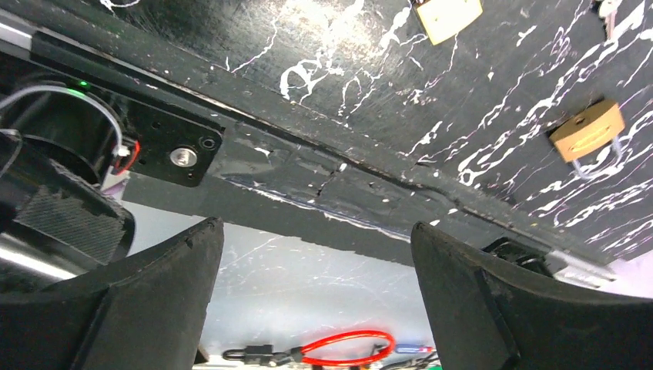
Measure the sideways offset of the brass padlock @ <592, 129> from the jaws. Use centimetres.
Right 25.9 cm.
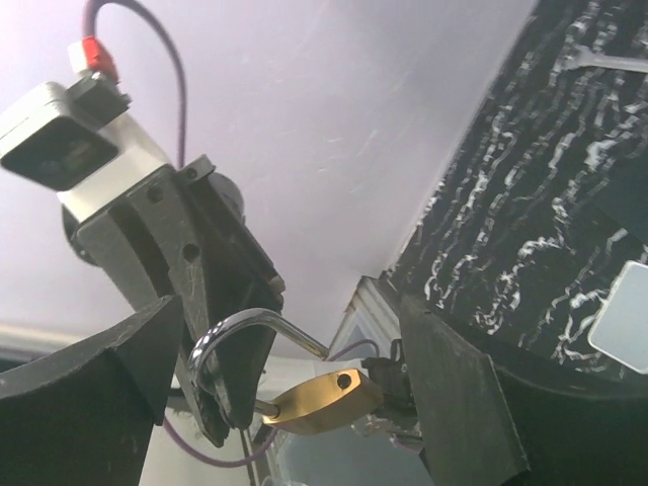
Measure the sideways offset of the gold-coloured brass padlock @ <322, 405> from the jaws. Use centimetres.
Right 2.0 cm.
